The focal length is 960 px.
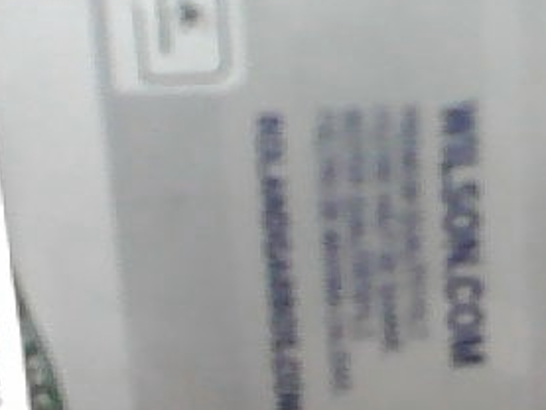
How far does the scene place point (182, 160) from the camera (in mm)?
70

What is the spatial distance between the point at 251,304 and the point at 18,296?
0.061 ft

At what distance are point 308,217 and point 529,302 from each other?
18 millimetres

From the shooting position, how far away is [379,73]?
6.8 centimetres

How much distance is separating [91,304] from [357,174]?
22 millimetres

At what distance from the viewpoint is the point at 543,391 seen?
71 mm

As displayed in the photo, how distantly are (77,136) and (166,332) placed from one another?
16 mm

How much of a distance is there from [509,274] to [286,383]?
18 mm

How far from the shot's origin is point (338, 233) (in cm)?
6.9

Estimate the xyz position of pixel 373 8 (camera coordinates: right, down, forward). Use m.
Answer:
(0.007, -0.014, 0.067)

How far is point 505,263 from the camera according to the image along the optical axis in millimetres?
69

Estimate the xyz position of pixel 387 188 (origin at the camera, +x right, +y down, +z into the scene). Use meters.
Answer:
(0.008, -0.001, 0.069)

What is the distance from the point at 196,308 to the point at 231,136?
0.042 feet

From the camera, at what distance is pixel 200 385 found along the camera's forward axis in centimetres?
7.2

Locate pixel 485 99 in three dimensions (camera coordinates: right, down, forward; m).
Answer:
(0.015, -0.008, 0.068)

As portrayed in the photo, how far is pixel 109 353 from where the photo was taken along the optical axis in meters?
0.074

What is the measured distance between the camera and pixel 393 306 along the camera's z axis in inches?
2.75

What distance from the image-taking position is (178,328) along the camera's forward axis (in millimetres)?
72
